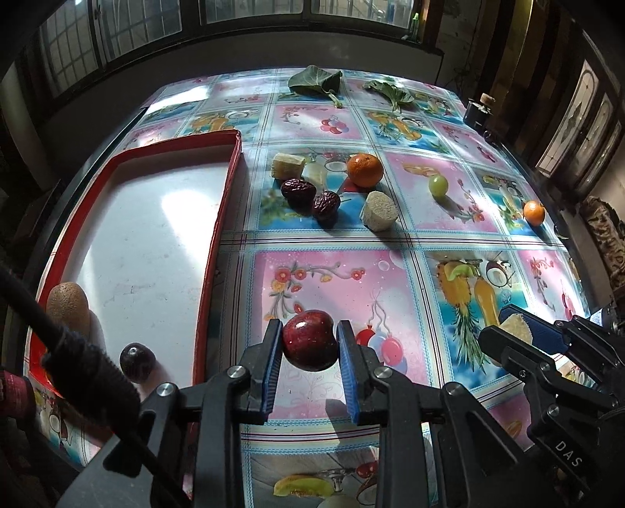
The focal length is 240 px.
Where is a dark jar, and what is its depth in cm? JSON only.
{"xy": [477, 111], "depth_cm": 34.1}
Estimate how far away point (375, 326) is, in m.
0.162
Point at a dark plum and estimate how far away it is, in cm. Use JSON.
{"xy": [136, 361], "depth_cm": 11.6}
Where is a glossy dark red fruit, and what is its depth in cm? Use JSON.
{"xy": [308, 344], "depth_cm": 10.6}
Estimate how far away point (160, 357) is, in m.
0.138
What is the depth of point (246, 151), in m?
0.262
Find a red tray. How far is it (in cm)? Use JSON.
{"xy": [218, 219], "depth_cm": 16.6}
